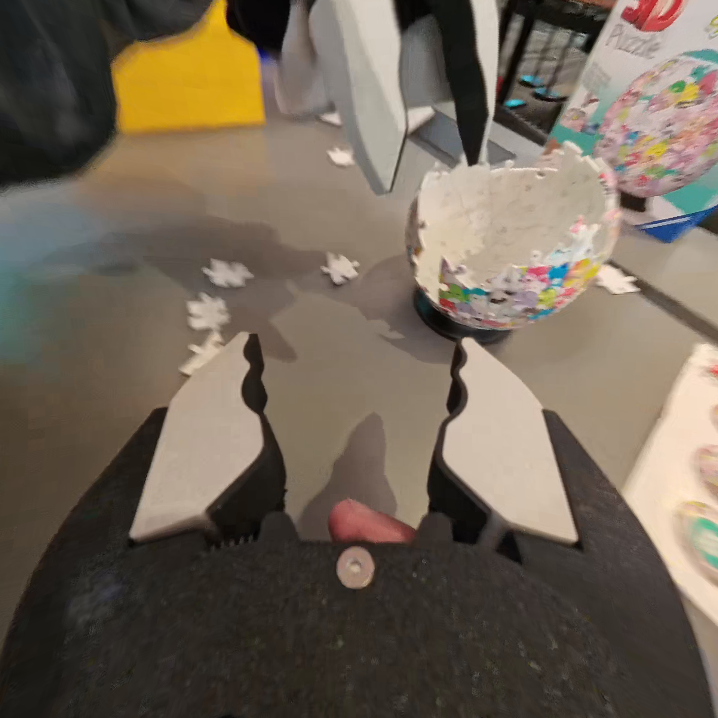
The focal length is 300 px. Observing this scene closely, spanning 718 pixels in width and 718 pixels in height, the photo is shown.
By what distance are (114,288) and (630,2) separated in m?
0.55

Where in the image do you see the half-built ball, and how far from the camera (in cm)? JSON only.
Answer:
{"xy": [512, 248], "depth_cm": 24.8}

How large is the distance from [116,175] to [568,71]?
14.291 feet

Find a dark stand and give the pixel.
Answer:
(458, 330)

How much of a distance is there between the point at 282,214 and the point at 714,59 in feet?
1.36

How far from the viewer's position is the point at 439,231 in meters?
0.25

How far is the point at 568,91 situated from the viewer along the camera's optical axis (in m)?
2.66

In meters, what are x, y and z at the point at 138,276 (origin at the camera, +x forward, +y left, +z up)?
(0.267, 0.195, 0.073)

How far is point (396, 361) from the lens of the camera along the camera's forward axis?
23.4cm

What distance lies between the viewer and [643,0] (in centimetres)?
28.3

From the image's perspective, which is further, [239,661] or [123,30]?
[123,30]

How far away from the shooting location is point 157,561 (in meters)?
0.05

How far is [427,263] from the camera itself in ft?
0.67

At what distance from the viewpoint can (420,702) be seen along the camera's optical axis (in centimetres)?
3.7

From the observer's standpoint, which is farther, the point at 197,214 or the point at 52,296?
the point at 197,214

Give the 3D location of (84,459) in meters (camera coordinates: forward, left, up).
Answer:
(0.182, 0.166, -0.061)

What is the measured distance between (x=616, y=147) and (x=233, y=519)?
50.5cm

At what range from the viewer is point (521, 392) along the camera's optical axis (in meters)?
0.09

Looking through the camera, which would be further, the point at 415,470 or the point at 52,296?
the point at 52,296
